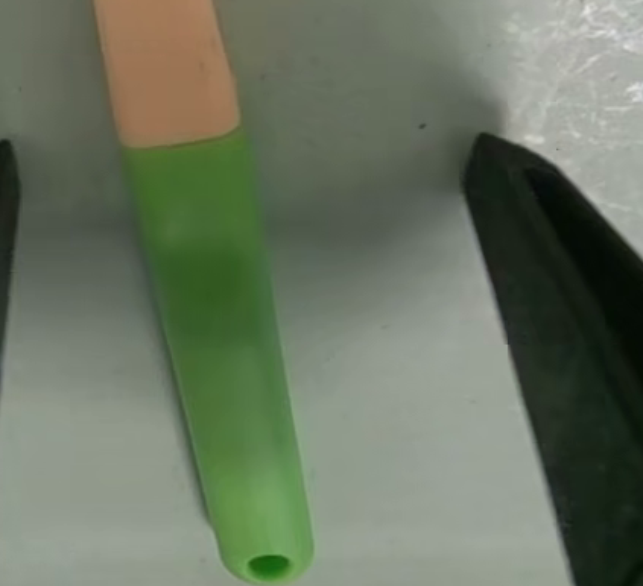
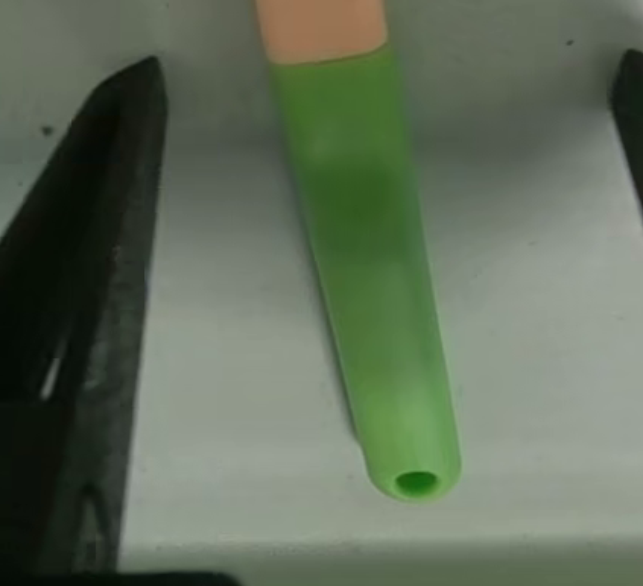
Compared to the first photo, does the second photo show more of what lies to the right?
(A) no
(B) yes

(A)

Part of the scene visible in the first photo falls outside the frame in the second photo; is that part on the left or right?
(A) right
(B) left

(A)

